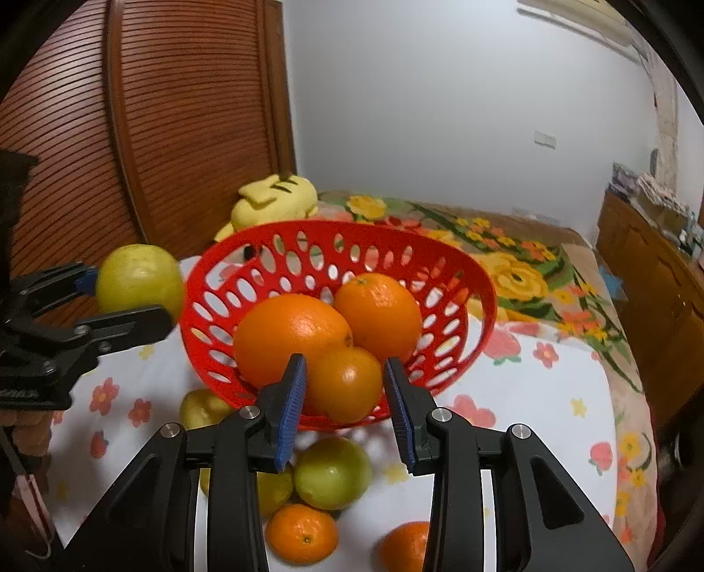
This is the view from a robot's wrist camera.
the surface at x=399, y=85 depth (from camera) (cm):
147.0
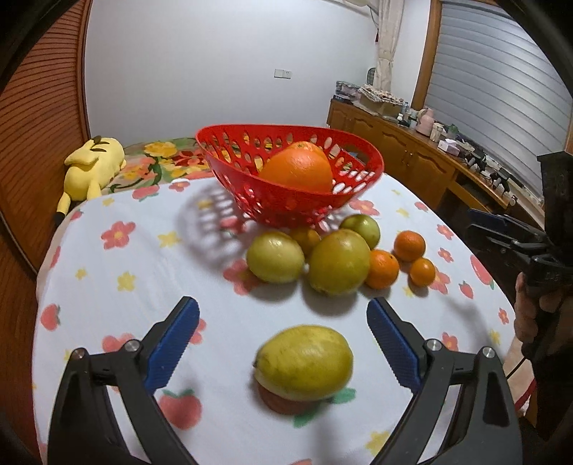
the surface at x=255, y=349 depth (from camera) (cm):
16.8
